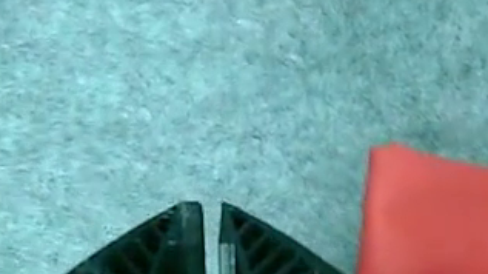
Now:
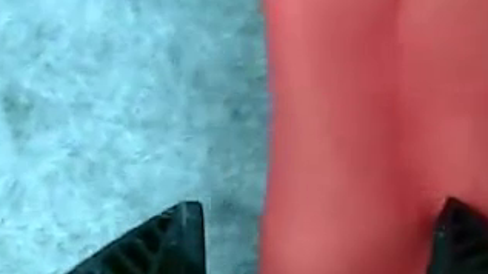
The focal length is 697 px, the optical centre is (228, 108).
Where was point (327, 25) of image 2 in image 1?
[412, 208]
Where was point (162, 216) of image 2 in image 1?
on the gripper
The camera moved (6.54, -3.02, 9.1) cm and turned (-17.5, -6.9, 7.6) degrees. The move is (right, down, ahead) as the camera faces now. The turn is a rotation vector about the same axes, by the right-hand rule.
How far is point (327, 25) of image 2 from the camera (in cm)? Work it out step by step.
In image 1: (412, 208)
Lens distortion: small
Corrected for the turn = (412, 208) rotated by (17.5, 6.9, -7.6) degrees = (505, -39)
Shift in x = 505 - 327 = 178 px
Pixels from centre = 505 - 228 = 277 px
Depth = (focal length * move right - pixels from centre * move ahead) / shift = (697 * 6.54 - 277 * 9.1) / 178 = (4558.38 - 2520.7) / 178 = 2037.68 / 178 = 11.4 cm
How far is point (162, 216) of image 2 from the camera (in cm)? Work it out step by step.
In image 1: it moves with the camera, so can't triangulate
Estimated depth ~ 12.4 cm
